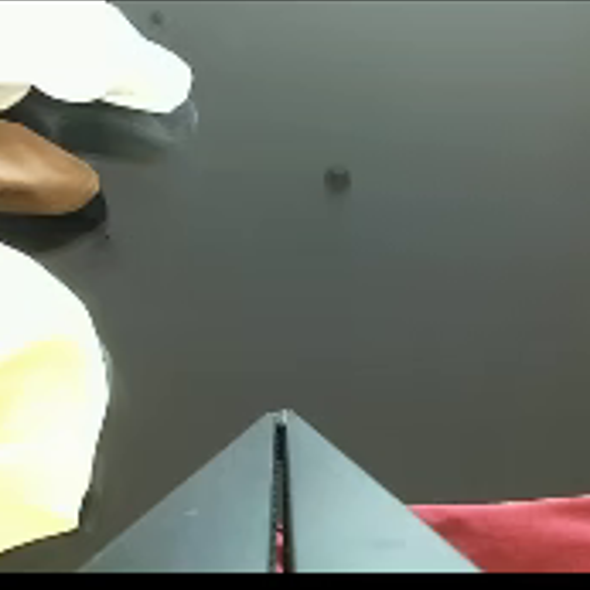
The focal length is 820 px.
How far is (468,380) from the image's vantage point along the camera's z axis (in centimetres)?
48.8

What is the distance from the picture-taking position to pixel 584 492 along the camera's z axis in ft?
1.501

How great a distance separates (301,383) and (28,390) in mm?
157

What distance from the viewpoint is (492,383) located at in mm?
487

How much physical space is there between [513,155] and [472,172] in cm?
3.1

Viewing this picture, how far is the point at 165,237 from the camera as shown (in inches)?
20.87

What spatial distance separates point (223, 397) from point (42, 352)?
107 millimetres

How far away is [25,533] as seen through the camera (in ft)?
1.452

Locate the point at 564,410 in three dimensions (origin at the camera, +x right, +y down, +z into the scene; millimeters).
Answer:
(156, 67, 480)

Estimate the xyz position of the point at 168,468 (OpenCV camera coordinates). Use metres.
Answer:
(-0.073, 0.100, 0.470)

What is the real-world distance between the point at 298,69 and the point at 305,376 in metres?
0.228

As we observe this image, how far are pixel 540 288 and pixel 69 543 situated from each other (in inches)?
12.51

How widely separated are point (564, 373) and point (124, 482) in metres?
0.265

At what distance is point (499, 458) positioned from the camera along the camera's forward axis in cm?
46.8

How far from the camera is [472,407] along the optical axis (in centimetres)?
48.1

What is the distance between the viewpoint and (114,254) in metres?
0.527

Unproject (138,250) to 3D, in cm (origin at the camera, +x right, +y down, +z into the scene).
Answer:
(-10.1, -2.9, 52.6)

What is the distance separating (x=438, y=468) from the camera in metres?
0.467
